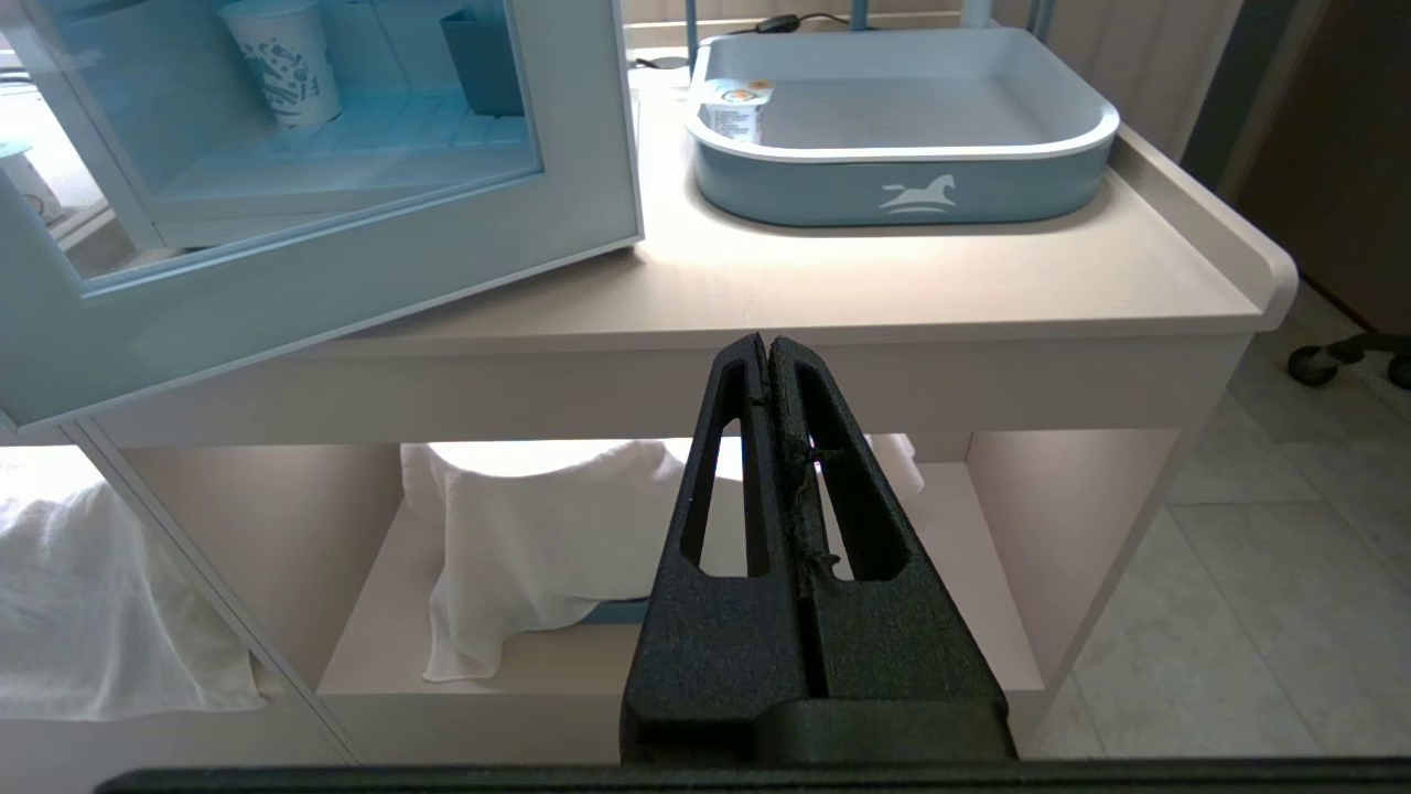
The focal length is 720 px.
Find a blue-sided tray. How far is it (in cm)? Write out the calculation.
Pixel: (903, 181)
Edges: (691, 133), (1118, 121)
Size in pixels = √((1118 - 691)² + (133 - 121)²) = 427 px
Physical size ≈ 32.5 cm
Distance from the camera = focal length · physical size / size in pixels = 720 · 32.5 / 427 = 54.8 cm
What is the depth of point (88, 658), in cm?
81.5
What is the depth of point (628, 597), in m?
0.801
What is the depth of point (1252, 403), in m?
1.628
